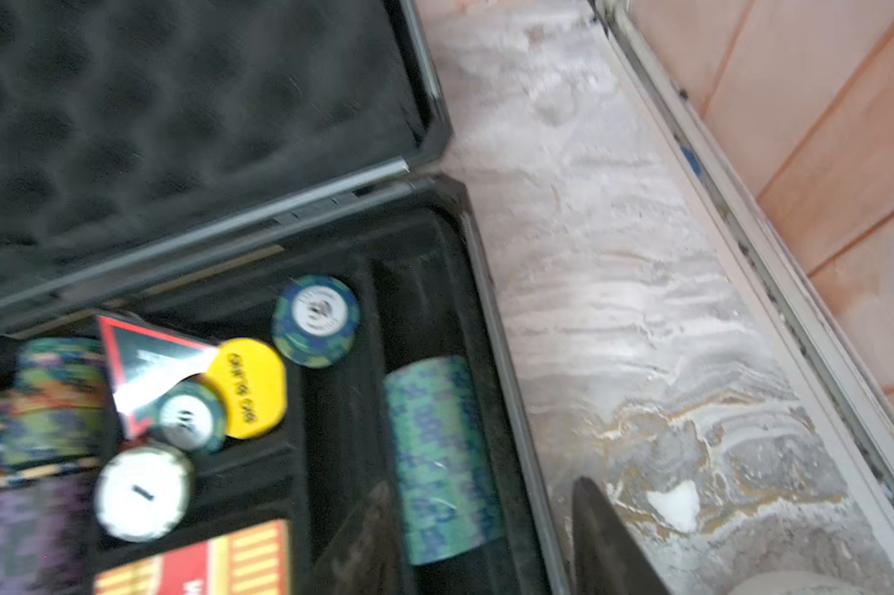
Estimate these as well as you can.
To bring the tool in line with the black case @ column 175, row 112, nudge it left.
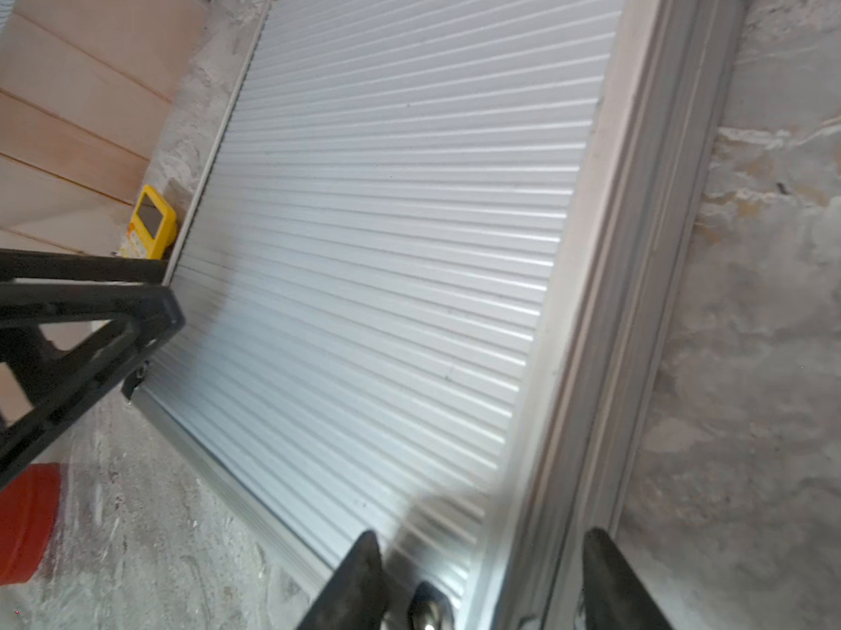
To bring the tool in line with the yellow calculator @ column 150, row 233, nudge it left.
